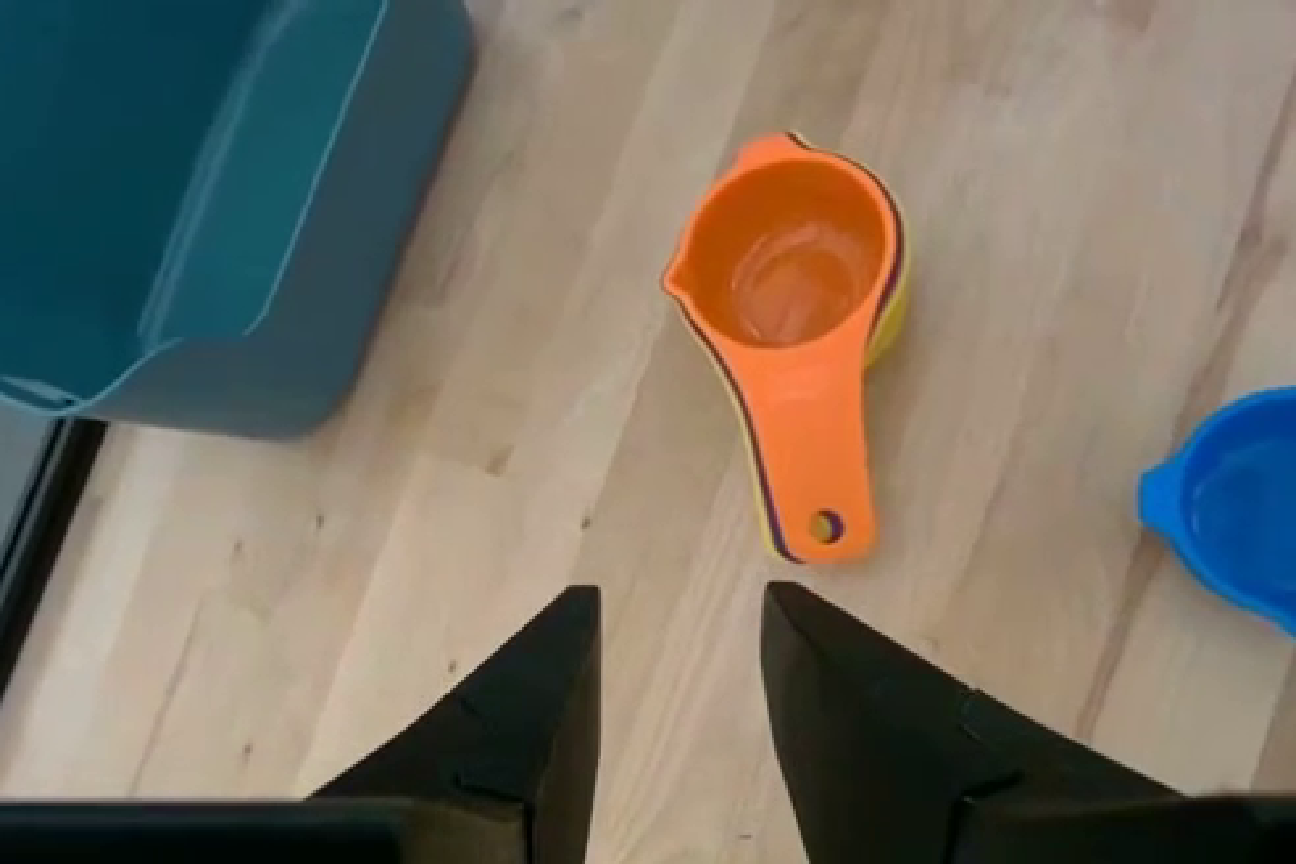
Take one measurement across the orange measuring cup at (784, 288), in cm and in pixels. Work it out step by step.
True span ~ 11.8 cm
Edge pixels: (758, 492), (804, 142)
Span in pixels = sqrt((804 - 758)**2 + (492 - 142)**2) = 353 px
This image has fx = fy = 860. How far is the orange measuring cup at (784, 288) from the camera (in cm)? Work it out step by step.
Distance = focal length * true span / span in pixels = 860 * 11.8 / 353 = 28.7 cm
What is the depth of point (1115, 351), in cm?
28.5
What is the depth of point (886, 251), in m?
0.265
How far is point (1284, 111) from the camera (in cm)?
27.8
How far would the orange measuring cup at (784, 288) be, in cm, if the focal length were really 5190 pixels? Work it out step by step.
Distance = focal length * true span / span in pixels = 5190 * 11.8 / 353 = 173.5 cm
